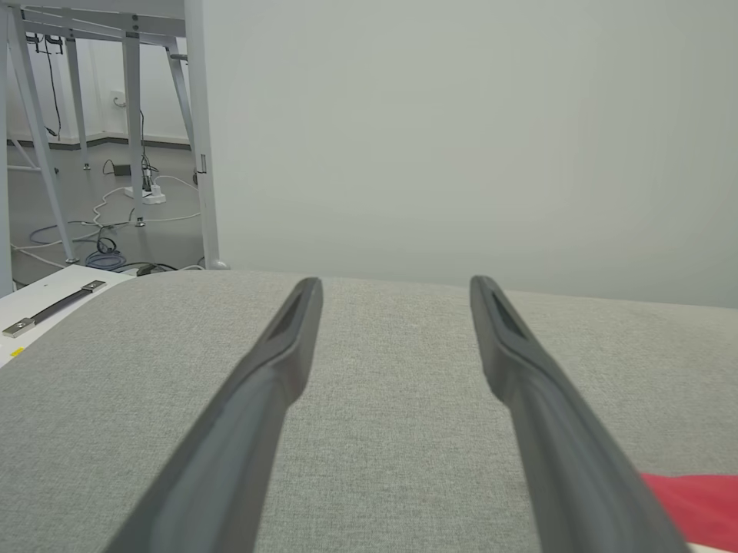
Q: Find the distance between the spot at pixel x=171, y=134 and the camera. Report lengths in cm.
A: About 272.9 centimeters.
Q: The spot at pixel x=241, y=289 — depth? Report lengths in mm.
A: About 471 millimeters.
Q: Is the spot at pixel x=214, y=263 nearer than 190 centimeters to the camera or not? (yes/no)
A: Yes.
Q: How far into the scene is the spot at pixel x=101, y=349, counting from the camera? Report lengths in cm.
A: About 35.8 centimeters.
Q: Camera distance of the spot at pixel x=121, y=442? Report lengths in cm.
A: About 26.7 centimeters.
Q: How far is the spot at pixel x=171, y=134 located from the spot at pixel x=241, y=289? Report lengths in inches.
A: About 110.5 inches.
